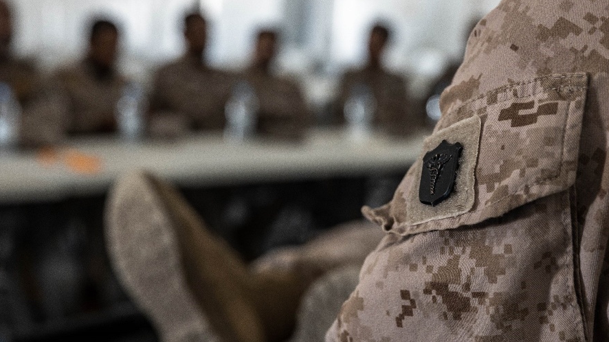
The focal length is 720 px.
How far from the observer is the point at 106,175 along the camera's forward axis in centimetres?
207

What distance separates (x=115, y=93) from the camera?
9.28 feet

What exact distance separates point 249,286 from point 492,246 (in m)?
0.67

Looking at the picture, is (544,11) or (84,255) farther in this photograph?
(84,255)

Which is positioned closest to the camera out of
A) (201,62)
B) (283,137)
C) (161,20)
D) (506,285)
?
(506,285)

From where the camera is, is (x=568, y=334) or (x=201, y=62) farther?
(x=201, y=62)

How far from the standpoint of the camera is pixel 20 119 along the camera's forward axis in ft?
7.45

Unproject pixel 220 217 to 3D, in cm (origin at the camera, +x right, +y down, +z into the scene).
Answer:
(-29, 16, 248)

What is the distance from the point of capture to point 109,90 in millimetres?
2824

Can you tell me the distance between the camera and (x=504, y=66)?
1.58ft

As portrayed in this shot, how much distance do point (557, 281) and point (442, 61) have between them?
5.21 meters

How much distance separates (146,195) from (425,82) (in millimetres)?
4503

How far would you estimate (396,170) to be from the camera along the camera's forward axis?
9.12 feet

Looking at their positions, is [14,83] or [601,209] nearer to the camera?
[601,209]

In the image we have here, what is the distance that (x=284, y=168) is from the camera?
2484 millimetres

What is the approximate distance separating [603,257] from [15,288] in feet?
6.38

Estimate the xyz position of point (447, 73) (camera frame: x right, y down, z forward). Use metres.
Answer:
(0.79, -0.54, 4.00)

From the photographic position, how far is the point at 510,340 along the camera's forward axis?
474 mm

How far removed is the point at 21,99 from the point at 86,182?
0.52 m

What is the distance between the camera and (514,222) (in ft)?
1.53

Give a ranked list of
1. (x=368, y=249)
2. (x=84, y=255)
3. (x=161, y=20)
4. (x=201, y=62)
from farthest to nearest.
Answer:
1. (x=161, y=20)
2. (x=201, y=62)
3. (x=84, y=255)
4. (x=368, y=249)

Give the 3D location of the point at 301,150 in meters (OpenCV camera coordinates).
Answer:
(-0.01, -0.08, 2.67)

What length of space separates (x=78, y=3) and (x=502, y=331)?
4.09 meters
